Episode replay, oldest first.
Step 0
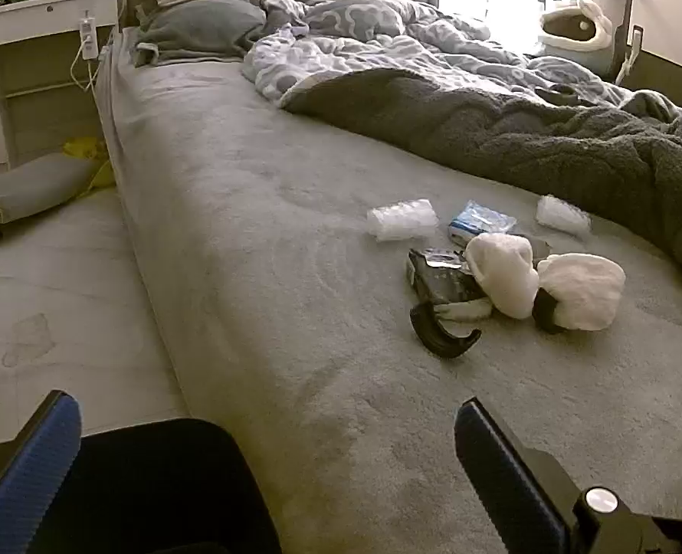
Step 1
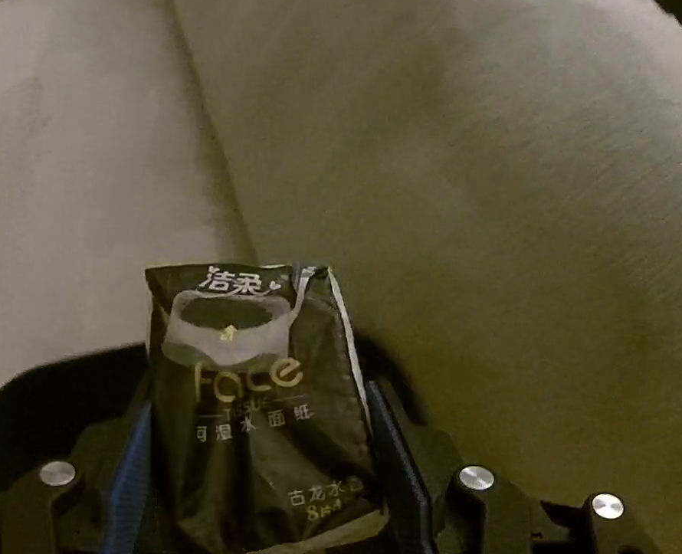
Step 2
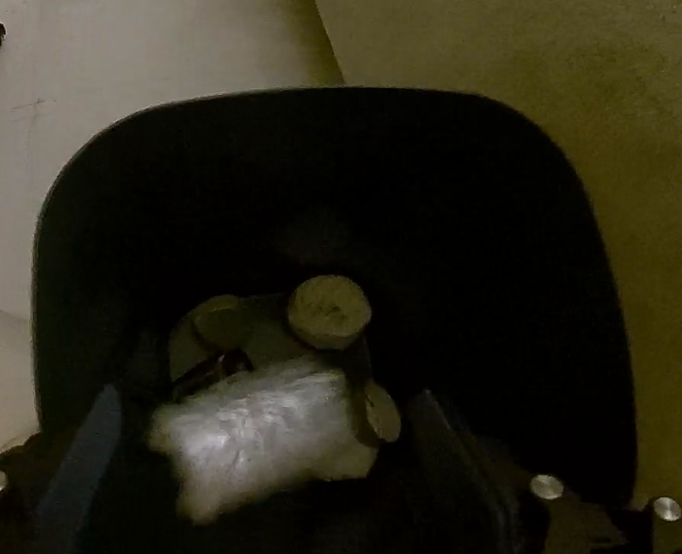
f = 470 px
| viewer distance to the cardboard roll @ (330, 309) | 38.9 centimeters. |
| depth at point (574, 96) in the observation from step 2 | 17.1 centimeters. |
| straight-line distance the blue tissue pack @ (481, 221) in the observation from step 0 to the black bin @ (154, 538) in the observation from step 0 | 54.1 centimeters. |
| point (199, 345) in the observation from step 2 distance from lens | 38.1 centimeters. |
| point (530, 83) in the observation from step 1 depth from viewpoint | 15.4 centimeters. |
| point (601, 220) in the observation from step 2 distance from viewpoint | 17.4 centimeters. |
